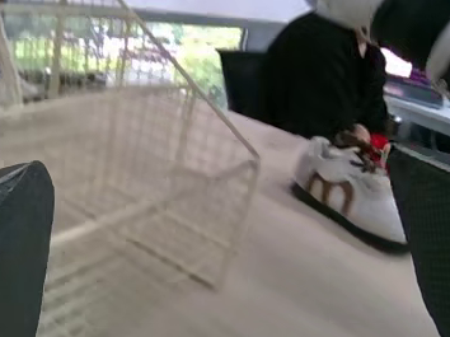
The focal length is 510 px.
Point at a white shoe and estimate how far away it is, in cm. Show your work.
Pixel: (337, 183)
Endpoints: (340, 224), (377, 166)
Size in the image = √((377 - 340)² + (224 - 166)²) = 69 px
Real size ≈ 7.0 cm
Distance from the camera = focal length · real size / size in the image = 510 · 7.0 / 69 = 51.7 cm
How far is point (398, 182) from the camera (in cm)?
9.5
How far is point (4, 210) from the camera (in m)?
0.07
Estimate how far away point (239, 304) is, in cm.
35.9
